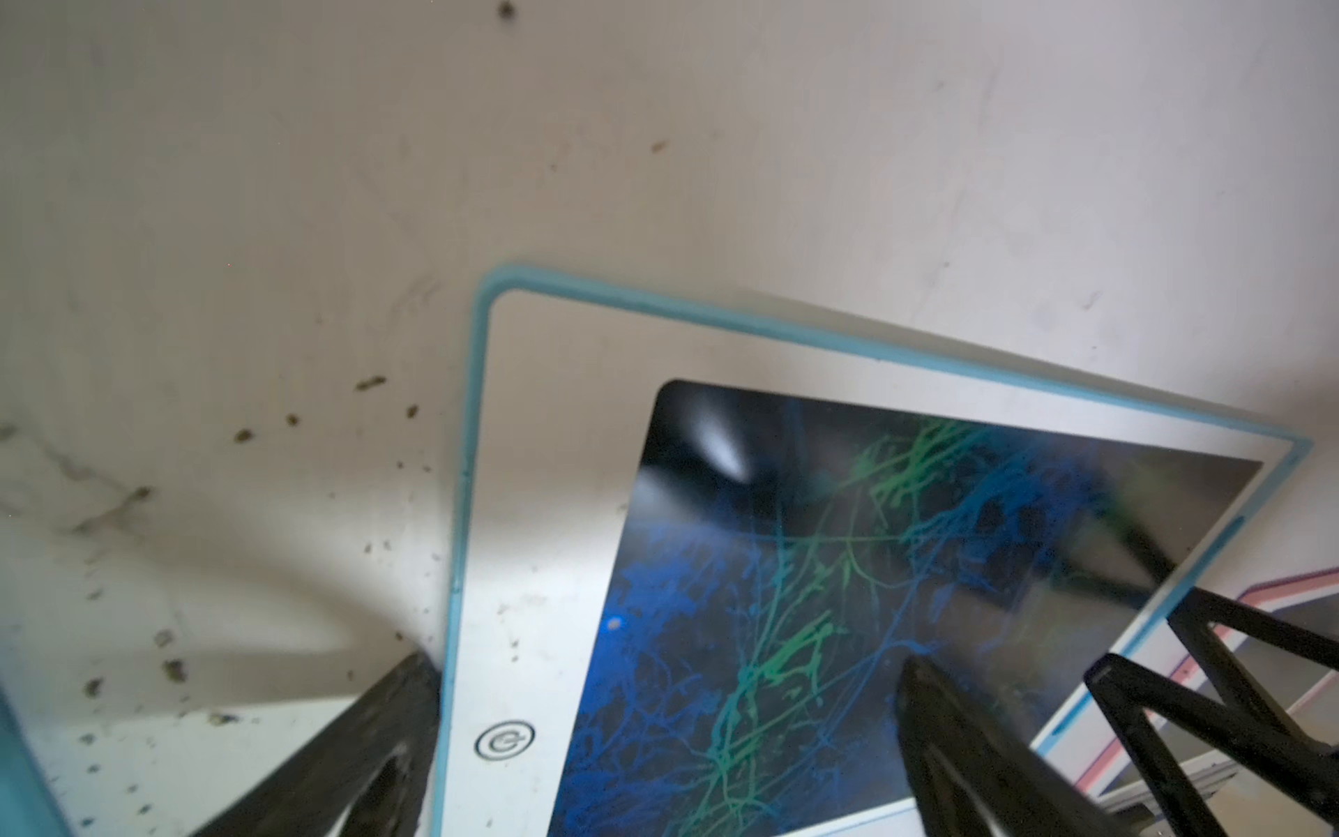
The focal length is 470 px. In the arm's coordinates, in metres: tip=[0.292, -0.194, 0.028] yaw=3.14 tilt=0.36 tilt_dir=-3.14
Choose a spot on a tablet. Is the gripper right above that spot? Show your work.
Tablet: at (760, 507)
Spot straight below the gripper: (644, 620)
Offset right in the picture ≈ 0.027 m
Offset up in the picture ≈ 0.024 m
Picture right, in the arm's axes = (cos(yaw), sin(yaw)) = (cos(3.14), sin(3.14)) = (-1.000, 0.002)
Picture up, in the arm's axes = (-sin(yaw), cos(yaw)) = (-0.002, -1.000)
Move = offset right · picture right + offset up · picture up = 0.027 · (-1.000, 0.002) + 0.024 · (-0.002, -1.000) = (-0.027, -0.024) m
Goal = tip + move = (0.292, -0.194) + (-0.027, -0.024) = (0.265, -0.218) m
Distance to move = √((-0.027)² + (-0.024)²) = 0.036 m
Lined up (within 0.02 m)? 0.036 ≥ 0.02, so no
